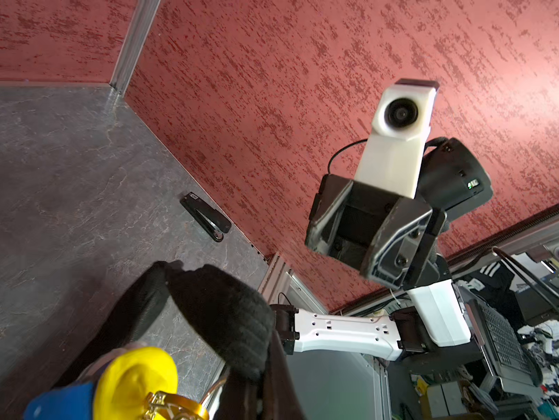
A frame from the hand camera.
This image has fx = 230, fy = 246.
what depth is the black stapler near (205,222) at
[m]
~0.628 meters
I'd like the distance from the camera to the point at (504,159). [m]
~0.548 meters
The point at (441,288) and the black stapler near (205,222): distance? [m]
~0.516 meters
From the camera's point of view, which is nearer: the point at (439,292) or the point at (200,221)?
the point at (439,292)
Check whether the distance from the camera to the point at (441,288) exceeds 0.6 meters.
no
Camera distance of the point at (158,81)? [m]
~0.687 meters
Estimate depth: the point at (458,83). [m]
~0.517 meters
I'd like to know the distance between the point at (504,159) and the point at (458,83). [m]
~0.185 meters
